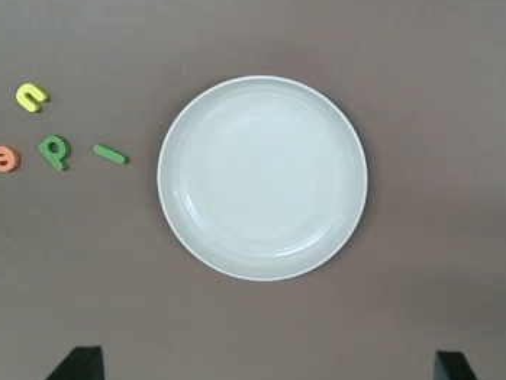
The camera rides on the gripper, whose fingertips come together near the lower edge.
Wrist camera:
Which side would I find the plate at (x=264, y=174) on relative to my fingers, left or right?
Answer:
Left
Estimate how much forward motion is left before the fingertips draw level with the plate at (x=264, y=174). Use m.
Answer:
About 0.391 meters
